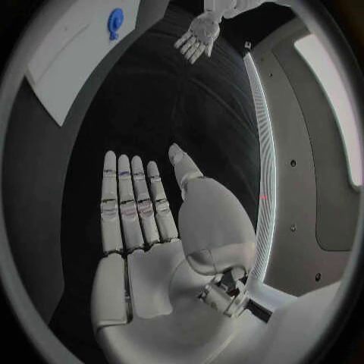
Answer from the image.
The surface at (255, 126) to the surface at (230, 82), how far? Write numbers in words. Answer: seventy-four centimetres
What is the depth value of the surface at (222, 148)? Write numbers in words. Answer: ninety centimetres
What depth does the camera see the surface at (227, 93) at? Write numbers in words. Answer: one hundred five centimetres
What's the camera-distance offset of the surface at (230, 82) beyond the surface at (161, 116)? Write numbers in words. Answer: forty-nine centimetres
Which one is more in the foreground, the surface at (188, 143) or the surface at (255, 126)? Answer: the surface at (188, 143)
